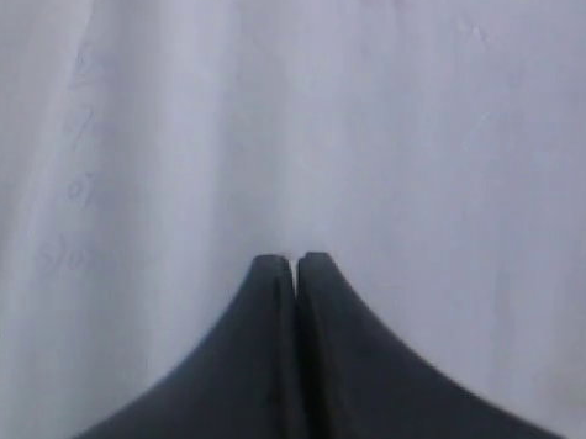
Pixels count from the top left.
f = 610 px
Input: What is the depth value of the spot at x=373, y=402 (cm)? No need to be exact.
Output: ~7 cm.
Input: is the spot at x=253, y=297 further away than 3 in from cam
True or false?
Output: True.
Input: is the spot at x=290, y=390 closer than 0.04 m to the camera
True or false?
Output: False.
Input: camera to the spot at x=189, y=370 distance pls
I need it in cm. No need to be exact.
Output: ~8 cm.
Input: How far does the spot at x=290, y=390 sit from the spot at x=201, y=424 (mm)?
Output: ~14 mm.
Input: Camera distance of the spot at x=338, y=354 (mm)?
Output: ~80 mm.
